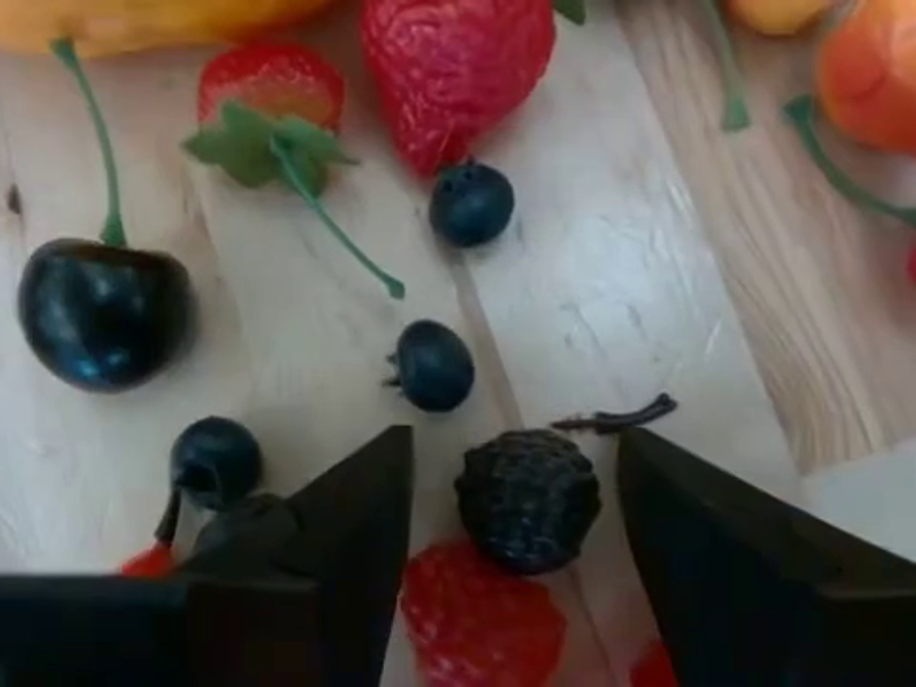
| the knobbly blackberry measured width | 2.3cm |
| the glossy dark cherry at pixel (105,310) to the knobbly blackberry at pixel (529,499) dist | 7.2cm |
